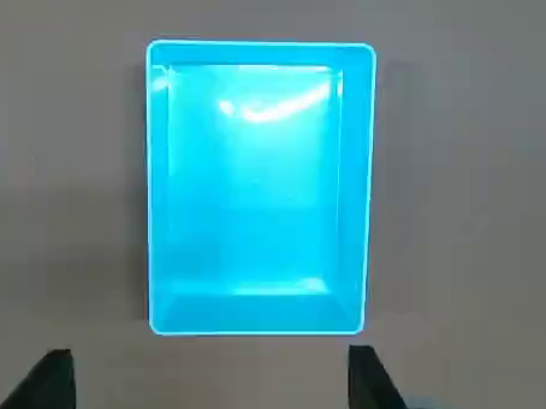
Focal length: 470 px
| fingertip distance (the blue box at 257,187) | 17.6in |
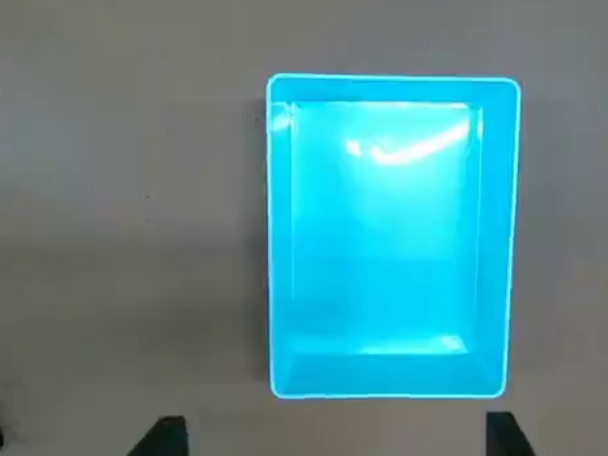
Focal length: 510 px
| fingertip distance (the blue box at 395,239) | 17.3in |
